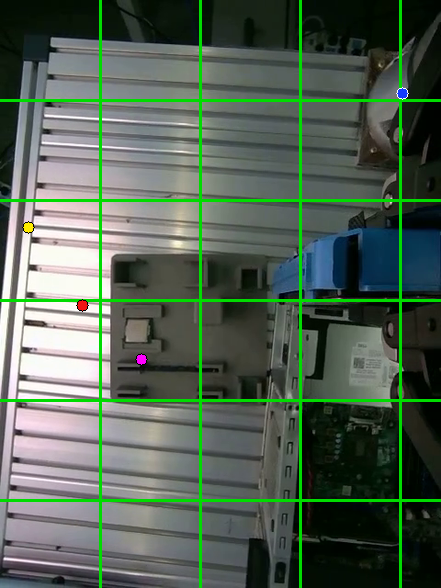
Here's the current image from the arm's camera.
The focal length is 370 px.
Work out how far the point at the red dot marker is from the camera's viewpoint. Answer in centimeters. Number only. 52.1
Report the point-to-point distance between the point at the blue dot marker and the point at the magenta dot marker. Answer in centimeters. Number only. 47.1
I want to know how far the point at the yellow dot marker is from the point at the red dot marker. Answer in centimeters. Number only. 14.0
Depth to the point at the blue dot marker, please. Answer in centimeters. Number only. 42.7
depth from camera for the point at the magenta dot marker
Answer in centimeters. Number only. 50.6
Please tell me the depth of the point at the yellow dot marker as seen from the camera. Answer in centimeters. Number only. 52.5
